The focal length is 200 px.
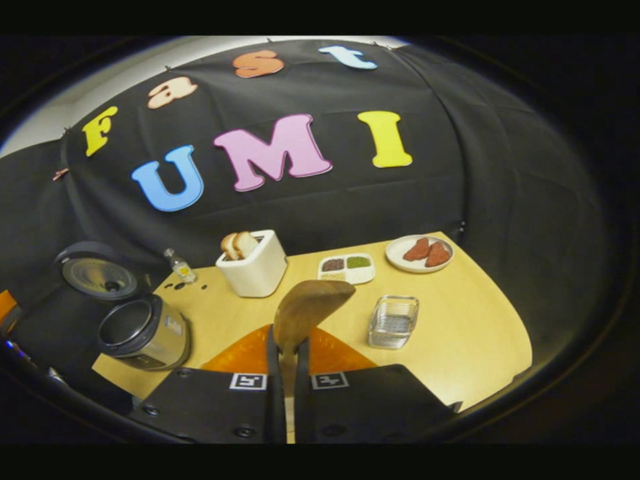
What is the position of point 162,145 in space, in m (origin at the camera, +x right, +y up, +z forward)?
(-0.573, 0.447, 0.497)

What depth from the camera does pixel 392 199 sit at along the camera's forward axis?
69.1 centimetres

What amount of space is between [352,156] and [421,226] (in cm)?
41.7

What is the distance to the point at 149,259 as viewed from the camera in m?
0.768

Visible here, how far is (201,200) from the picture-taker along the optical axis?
65.1 cm

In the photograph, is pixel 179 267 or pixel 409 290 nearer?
pixel 409 290

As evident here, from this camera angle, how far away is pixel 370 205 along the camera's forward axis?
0.701 meters

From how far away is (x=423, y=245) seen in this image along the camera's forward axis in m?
0.559

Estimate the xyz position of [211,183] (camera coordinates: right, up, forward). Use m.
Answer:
(-0.378, 0.244, 0.620)

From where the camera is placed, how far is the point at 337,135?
1.861ft

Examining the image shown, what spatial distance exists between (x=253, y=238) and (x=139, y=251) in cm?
75.1

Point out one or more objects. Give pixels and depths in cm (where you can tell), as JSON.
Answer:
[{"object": "divided dish", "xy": [347, 267], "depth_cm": 56.5}, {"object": "wooden spoon", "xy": [311, 303]}]

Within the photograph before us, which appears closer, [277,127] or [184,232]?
[277,127]

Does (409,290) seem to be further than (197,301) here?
No

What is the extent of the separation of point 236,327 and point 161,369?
0.861 ft

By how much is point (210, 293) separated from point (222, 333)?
0.780 ft

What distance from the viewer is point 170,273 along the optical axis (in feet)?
2.761

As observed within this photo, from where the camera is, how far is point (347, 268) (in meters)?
0.562
